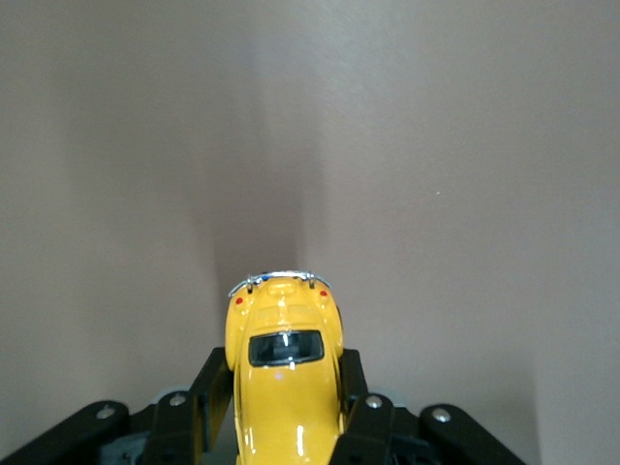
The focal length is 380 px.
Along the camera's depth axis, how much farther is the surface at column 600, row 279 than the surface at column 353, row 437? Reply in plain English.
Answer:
About 5.5 inches.
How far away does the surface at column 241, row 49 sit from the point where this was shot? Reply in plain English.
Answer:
Approximately 8.2 inches.
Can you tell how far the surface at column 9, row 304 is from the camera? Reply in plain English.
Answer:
That's 8.4 inches.
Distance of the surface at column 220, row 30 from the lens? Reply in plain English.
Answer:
8.1 inches or so.
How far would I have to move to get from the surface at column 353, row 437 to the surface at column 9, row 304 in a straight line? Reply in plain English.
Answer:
approx 8.7 inches
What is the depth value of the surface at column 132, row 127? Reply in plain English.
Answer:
About 8.3 inches from the camera.
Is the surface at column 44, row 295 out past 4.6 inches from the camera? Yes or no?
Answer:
yes
